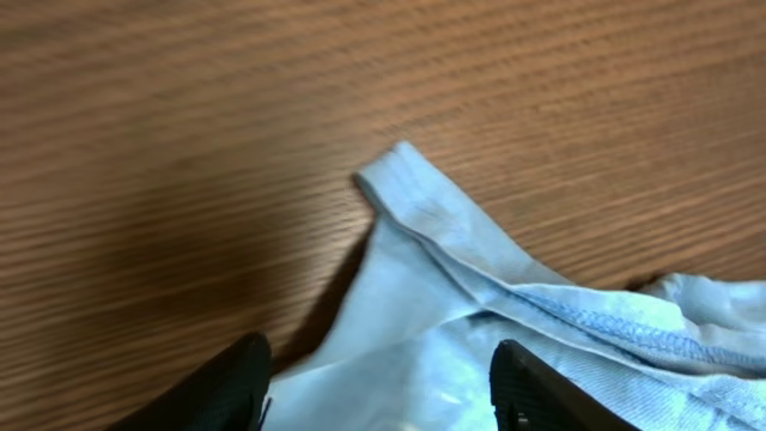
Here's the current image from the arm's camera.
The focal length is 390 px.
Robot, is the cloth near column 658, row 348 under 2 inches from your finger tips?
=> no
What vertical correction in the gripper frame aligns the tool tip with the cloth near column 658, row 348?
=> down: 1.8 inches
